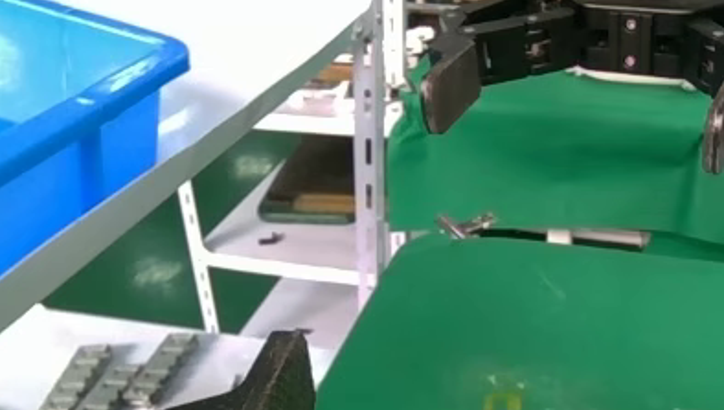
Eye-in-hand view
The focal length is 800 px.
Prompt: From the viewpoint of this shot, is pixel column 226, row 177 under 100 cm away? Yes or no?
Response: No

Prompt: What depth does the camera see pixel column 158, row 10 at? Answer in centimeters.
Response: 70.1 cm

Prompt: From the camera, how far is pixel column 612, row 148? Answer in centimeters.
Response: 135.1 cm

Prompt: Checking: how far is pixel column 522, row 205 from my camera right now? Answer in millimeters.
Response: 1415 mm

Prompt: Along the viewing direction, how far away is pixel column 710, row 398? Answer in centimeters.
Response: 65.5 cm

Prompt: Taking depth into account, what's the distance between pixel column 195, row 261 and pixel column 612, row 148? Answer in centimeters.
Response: 91.3 cm

